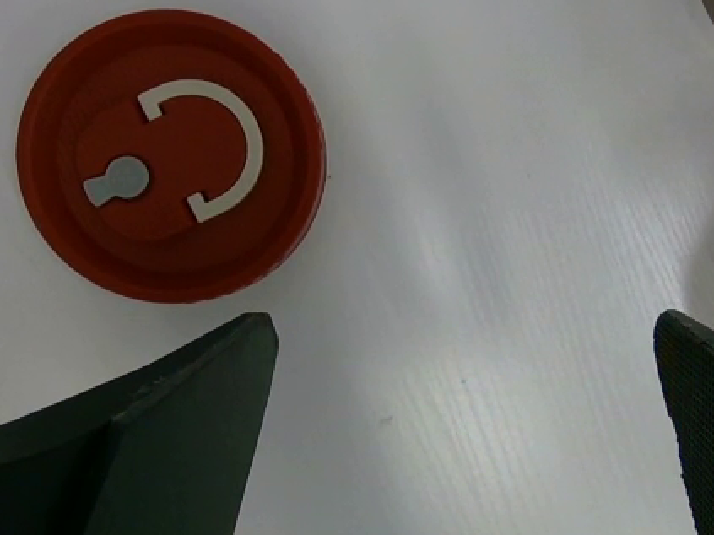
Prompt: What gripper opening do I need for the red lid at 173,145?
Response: The true width of the red lid at 173,145 is 0.114 m.

